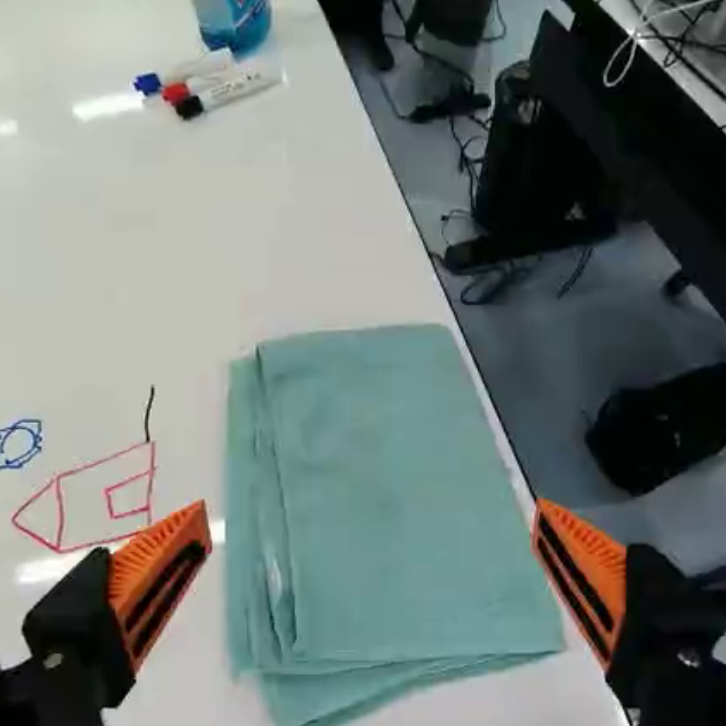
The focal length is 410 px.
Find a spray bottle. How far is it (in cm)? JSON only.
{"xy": [233, 16], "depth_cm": 46.3}
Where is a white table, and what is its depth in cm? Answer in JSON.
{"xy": [57, 212], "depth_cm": 40.6}
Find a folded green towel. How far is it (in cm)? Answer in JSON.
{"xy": [376, 437], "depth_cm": 29.3}
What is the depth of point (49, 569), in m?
0.275
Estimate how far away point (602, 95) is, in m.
0.612
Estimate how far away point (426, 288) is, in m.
0.365
